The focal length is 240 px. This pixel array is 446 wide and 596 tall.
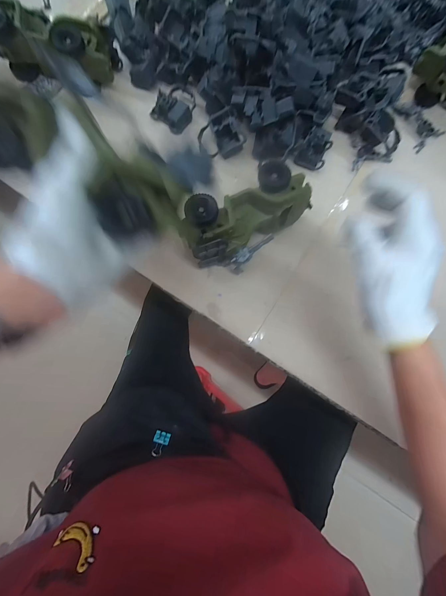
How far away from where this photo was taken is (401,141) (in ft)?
1.437

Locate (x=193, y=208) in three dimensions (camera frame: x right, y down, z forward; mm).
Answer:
(-39, -117, 310)

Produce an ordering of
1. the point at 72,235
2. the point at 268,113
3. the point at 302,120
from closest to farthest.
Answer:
the point at 72,235 → the point at 268,113 → the point at 302,120

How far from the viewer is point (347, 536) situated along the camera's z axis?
889mm

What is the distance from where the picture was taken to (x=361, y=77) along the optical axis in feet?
1.348

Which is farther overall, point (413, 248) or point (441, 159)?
point (441, 159)

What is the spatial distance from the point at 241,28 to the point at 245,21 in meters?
0.011

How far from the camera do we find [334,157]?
42.7 cm

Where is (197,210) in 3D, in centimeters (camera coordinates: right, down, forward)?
(-3.4, -11.5, 31.2)

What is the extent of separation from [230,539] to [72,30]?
687mm

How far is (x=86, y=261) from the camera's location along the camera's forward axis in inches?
7.39

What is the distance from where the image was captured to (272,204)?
1.033ft

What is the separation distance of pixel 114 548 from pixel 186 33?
0.682 meters

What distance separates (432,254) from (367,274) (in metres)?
0.048

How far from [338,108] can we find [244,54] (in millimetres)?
191

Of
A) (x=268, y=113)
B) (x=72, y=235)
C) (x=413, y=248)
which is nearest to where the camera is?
(x=72, y=235)

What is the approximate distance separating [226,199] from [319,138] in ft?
0.688

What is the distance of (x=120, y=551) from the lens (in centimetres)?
16.8

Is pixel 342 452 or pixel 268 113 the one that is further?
pixel 342 452

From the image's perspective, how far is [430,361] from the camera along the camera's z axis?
227 mm

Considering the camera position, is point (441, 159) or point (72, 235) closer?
point (72, 235)

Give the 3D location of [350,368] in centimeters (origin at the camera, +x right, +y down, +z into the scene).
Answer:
(18.5, 10.3, 35.0)

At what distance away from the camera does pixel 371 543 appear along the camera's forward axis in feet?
2.783
